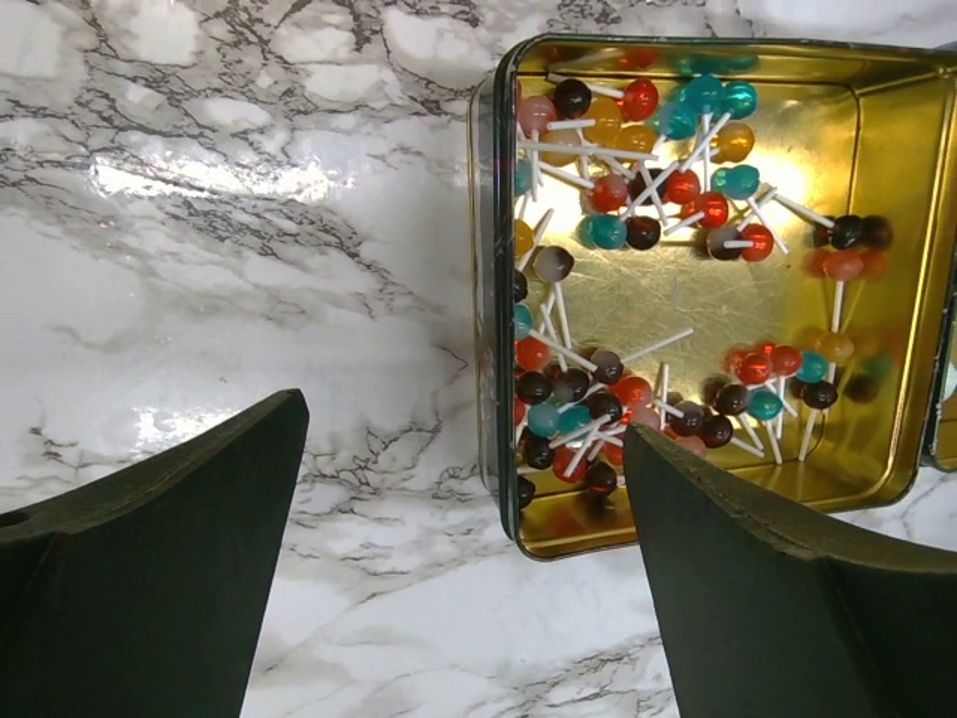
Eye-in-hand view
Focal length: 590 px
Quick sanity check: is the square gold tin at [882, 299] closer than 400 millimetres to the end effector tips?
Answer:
Yes
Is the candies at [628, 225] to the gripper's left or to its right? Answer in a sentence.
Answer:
That's right.
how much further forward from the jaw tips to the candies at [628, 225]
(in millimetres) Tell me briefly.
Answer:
Looks like 106 millimetres.
